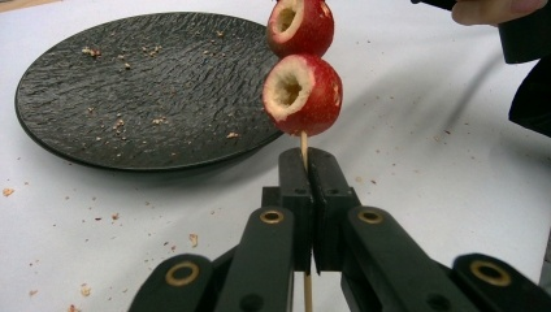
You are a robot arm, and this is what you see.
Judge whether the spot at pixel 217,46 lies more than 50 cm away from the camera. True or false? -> false
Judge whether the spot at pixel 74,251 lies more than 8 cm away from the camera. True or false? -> true
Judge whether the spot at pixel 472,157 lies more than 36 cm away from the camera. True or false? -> false
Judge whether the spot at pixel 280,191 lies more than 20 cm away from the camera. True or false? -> false
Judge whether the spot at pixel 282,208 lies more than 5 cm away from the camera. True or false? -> true
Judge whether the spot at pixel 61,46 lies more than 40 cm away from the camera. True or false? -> false
